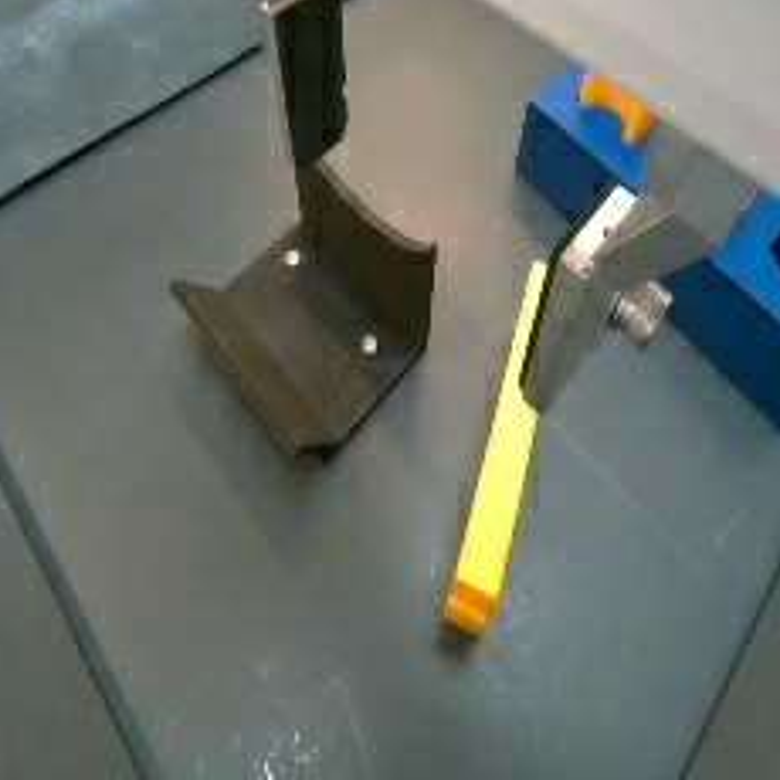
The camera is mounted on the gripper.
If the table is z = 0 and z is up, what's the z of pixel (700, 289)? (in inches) About 1.2 inches
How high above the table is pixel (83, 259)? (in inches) About 0.0 inches
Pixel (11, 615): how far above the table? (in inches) About 0.9 inches
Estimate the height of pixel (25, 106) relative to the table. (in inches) About 1.2 inches
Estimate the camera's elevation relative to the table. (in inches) About 11.1 inches
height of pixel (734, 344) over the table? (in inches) About 0.8 inches
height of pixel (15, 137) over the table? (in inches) About 0.9 inches
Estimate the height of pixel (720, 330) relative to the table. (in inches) About 0.8 inches
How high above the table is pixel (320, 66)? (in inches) About 7.3 inches
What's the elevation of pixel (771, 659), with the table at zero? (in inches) About 0.7 inches
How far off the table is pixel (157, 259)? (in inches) About 0.0 inches
